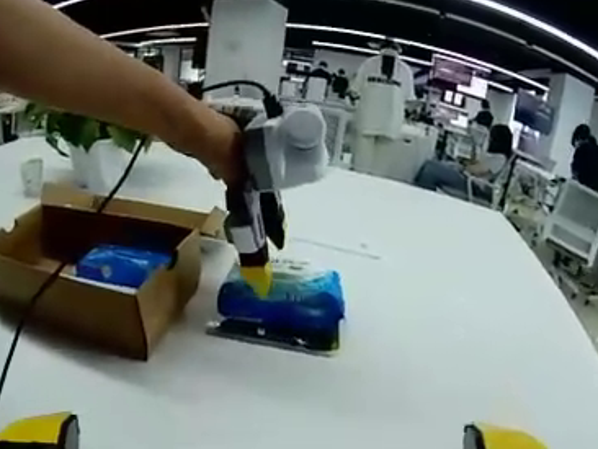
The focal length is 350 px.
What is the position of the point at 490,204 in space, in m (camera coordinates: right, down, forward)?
(1.722, -0.216, 2.769)

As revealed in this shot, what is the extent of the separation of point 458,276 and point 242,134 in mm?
488

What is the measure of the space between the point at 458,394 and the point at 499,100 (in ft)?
22.04

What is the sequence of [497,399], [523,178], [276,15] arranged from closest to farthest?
[497,399], [523,178], [276,15]

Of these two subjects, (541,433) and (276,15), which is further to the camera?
(276,15)

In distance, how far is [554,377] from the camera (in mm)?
359

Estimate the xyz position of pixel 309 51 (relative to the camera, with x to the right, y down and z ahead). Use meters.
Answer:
(0.251, -3.233, 5.870)

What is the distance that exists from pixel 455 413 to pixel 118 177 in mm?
883

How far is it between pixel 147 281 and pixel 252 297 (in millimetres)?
120

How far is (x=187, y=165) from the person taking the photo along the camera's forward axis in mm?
1020

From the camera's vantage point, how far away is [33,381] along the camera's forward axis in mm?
252

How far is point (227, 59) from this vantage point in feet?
17.18

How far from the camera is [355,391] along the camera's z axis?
32.7 cm

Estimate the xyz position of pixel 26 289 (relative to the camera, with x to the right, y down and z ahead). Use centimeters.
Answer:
(-32.1, 6.9, 31.1)

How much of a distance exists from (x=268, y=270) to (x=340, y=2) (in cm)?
590.6

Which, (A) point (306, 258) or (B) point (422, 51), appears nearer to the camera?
(A) point (306, 258)

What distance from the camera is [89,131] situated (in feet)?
2.04

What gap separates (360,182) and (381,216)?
0.941 feet

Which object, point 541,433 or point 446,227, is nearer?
point 541,433

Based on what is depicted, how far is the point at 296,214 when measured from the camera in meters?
0.74

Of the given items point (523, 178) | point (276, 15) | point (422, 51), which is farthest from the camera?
point (422, 51)

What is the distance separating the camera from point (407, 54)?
559.4 centimetres

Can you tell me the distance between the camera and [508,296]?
0.55 metres
